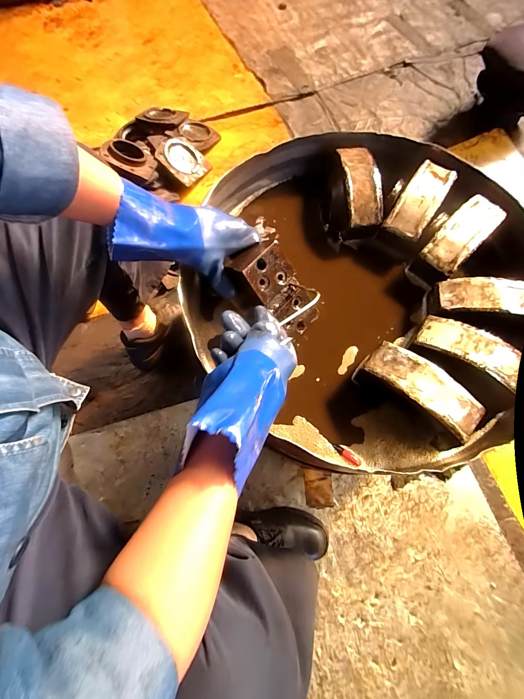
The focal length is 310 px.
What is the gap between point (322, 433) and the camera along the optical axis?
0.455m

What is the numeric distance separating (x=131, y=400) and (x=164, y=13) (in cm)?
155.3

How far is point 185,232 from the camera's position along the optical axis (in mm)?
402

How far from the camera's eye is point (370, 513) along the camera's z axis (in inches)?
26.35

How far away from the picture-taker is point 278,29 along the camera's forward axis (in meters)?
1.238

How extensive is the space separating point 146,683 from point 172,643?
0.021m

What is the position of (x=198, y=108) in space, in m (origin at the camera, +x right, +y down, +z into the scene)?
(-0.217, -0.829, 1.075)

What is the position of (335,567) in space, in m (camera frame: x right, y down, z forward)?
(0.152, 0.449, 0.644)

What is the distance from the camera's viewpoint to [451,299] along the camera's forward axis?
1.522 feet

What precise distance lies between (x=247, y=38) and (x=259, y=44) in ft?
0.199

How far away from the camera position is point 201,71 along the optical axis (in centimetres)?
114.9

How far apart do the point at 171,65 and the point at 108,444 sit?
4.456 feet

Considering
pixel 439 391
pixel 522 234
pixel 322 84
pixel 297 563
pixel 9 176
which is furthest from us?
pixel 322 84

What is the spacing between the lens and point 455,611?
24.77 inches

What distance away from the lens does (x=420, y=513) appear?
2.213ft

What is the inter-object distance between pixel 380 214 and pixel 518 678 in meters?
0.901

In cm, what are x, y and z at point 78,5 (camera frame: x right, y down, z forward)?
(-76.4, -143.1, 129.9)

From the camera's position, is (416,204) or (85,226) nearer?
(85,226)

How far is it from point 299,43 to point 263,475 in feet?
5.109

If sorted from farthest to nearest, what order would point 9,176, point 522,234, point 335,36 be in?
point 335,36, point 522,234, point 9,176

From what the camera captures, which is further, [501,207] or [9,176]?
[501,207]

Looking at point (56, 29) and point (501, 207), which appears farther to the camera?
point (56, 29)

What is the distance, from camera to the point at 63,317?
45.6 centimetres
